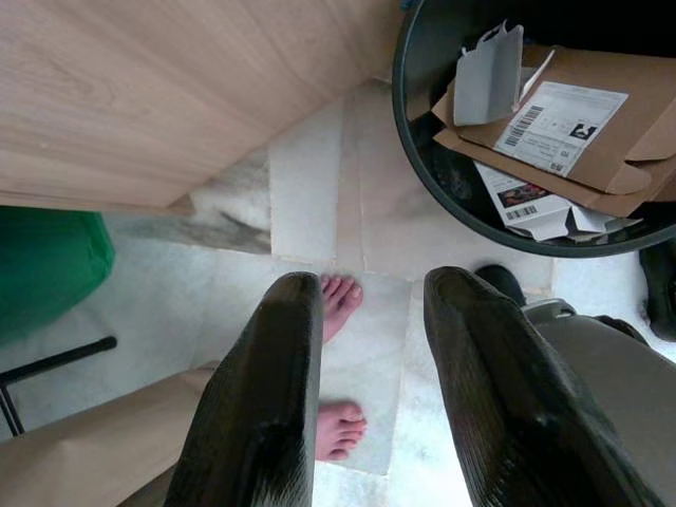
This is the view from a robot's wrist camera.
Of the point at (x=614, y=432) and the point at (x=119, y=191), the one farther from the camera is the point at (x=119, y=191).
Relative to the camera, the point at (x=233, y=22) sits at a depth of 14.3 inches.
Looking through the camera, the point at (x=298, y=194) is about 27.1 inches away.
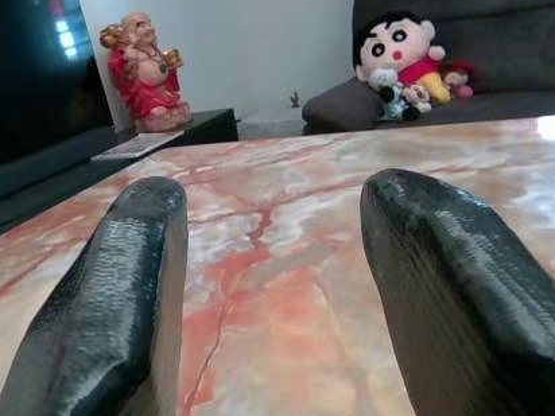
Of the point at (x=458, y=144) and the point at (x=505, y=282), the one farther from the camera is the point at (x=458, y=144).
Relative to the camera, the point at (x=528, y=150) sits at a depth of 23.3 inches.
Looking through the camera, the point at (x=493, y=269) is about 2.5 inches away.
